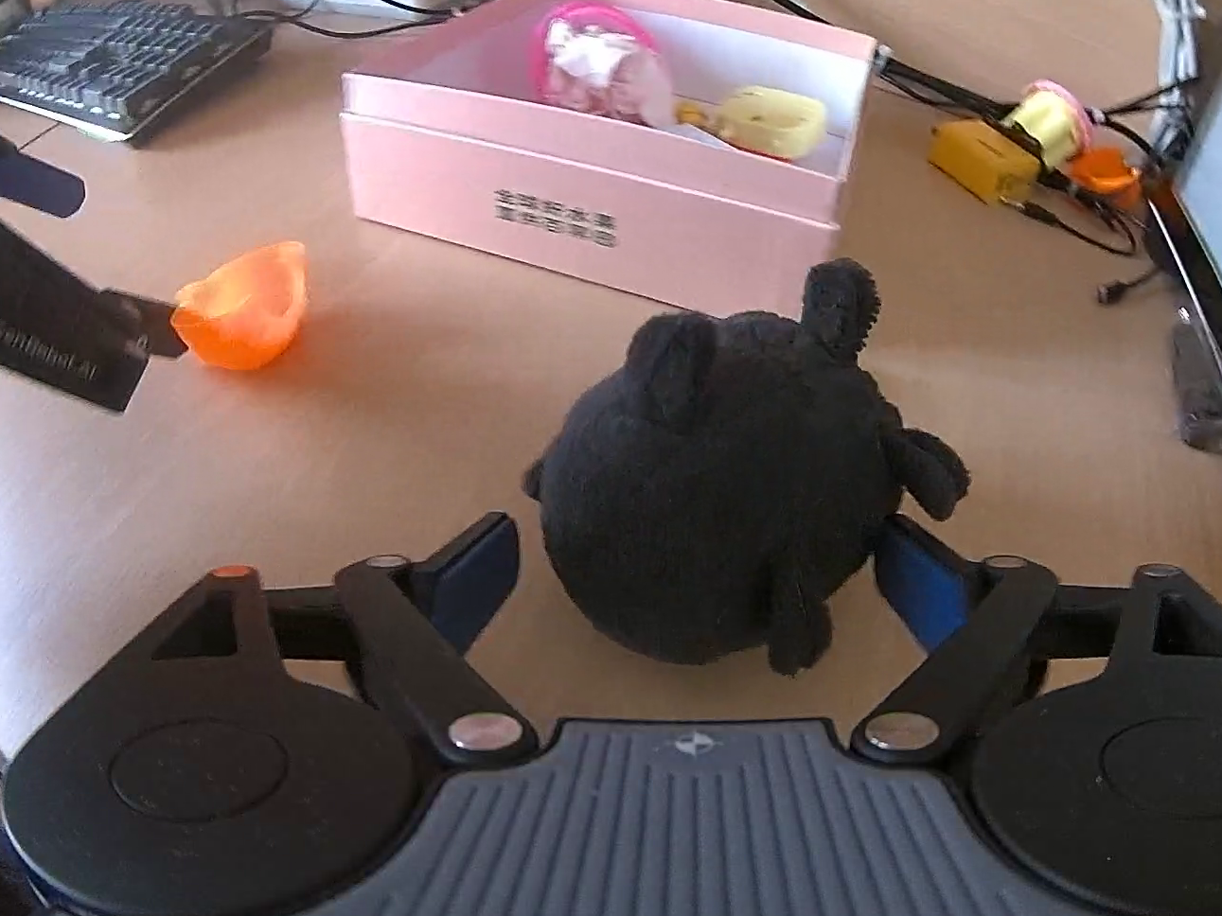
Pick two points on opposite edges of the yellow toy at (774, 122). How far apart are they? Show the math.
Physical span ≈ 5.9 cm
Endpoints: (716, 108), (825, 135)
Span in pixels = √((825 − 716)² + (135 − 108)²) = 112 px
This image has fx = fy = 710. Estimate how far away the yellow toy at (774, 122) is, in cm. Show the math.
Distance = focal length × physical span ÷ span in pixels = 710 × 5.9 ÷ 112 = 37.4 cm
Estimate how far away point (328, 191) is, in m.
0.298
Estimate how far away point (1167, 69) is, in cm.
37.3
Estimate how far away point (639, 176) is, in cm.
23.4
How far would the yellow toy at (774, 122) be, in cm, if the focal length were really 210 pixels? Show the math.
Distance = focal length × physical span ÷ span in pixels = 210 × 5.9 ÷ 112 = 11.1 cm
